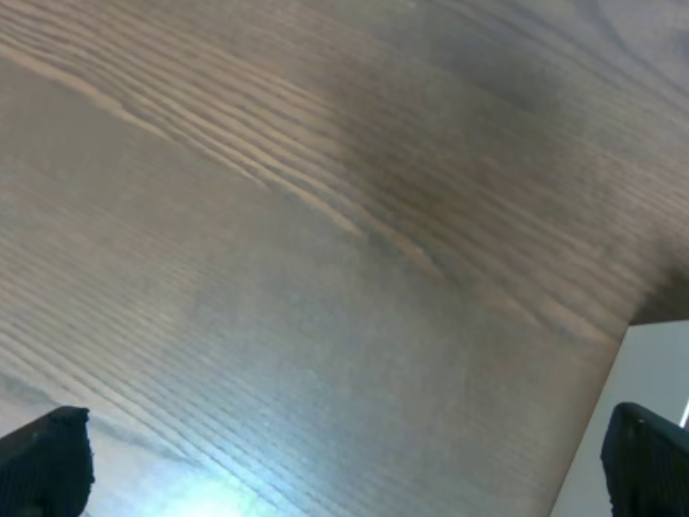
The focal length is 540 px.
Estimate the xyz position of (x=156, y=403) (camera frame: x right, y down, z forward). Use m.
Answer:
(-0.123, 0.094, 0.349)

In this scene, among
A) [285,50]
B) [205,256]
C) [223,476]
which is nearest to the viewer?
[223,476]

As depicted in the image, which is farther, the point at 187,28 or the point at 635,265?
the point at 187,28

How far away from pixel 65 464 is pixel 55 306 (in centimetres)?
30.6

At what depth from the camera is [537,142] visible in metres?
0.388

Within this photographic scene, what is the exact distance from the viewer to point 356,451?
1.138 feet

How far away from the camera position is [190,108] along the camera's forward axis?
386mm

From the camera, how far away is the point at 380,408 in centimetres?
35.2

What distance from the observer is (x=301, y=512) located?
339 millimetres

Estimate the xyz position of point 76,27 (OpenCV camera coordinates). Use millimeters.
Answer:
(-203, -175, 396)

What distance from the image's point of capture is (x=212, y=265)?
366 millimetres

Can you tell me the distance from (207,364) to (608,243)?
28.7 cm

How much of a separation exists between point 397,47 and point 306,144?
10.3cm

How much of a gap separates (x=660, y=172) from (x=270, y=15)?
31.0 centimetres

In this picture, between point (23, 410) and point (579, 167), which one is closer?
point (23, 410)

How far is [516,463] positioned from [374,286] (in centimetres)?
14.5

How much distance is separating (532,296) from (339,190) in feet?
0.496

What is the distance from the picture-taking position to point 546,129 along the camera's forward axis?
1.281ft

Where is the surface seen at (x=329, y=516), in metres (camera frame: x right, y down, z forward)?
(-0.010, 0.162, 0.339)

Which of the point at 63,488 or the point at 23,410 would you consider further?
the point at 23,410

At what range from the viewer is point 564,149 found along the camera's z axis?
388 mm

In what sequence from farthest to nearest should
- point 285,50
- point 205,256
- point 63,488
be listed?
point 285,50
point 205,256
point 63,488

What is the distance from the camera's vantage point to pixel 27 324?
14.00 inches
